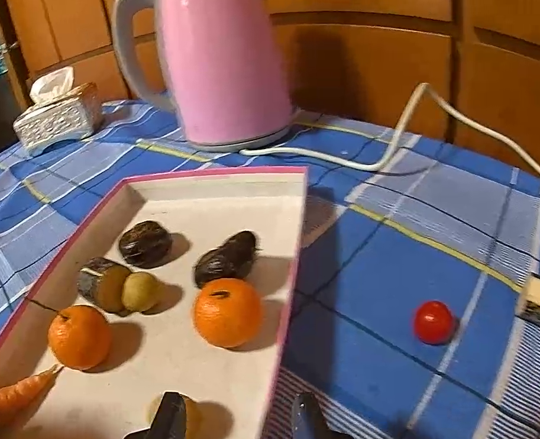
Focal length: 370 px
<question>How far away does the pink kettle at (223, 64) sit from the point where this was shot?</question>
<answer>38.7 centimetres</answer>
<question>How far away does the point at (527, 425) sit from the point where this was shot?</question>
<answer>14.5 centimetres</answer>
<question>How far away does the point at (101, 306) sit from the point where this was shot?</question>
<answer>21.9 centimetres</answer>
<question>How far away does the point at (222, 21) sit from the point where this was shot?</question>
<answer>36.5 centimetres</answer>
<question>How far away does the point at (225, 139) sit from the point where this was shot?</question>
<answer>43.2 centimetres</answer>
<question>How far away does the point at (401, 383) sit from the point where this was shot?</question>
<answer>17.9 centimetres</answer>
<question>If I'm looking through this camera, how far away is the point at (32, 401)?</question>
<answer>17.2 centimetres</answer>
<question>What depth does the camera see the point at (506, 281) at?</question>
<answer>23.8 centimetres</answer>
